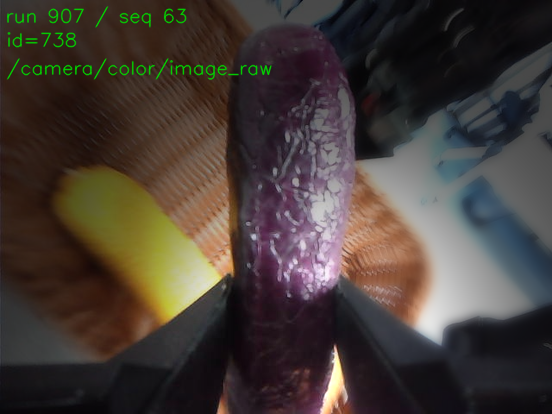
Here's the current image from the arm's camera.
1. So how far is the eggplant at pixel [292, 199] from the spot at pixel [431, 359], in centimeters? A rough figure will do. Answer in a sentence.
The distance is about 5 cm.
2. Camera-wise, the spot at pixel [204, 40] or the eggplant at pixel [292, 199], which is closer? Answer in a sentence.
The eggplant at pixel [292, 199] is closer to the camera.
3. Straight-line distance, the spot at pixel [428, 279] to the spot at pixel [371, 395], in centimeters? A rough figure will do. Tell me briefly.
Looks like 23 cm.
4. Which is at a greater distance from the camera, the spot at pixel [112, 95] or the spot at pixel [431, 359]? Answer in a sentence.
I'd go with the spot at pixel [112, 95].
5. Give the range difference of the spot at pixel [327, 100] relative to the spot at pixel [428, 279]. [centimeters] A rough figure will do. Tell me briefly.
Estimated -21 cm.
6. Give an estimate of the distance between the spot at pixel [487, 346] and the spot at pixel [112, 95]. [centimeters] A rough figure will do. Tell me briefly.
Estimated: 43 cm.
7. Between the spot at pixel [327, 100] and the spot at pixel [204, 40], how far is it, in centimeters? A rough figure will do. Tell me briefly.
Just about 23 cm.
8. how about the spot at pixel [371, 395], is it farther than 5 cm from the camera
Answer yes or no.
yes
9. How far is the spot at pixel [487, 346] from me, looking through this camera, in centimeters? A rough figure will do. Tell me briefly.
Approximately 42 cm.
